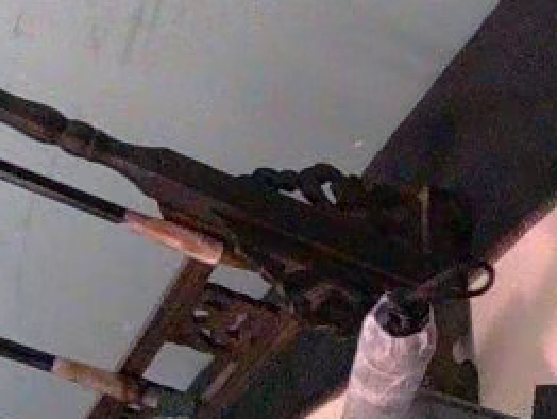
For the surface at (502, 98) versus the surface at (209, 7), the deeper object is the surface at (209, 7).
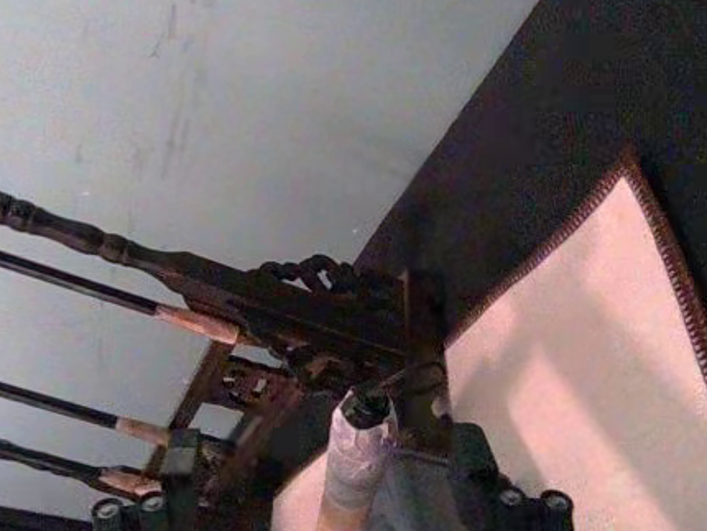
For the surface at (459, 147) versus the surface at (604, 102), the deeper object is the surface at (459, 147).
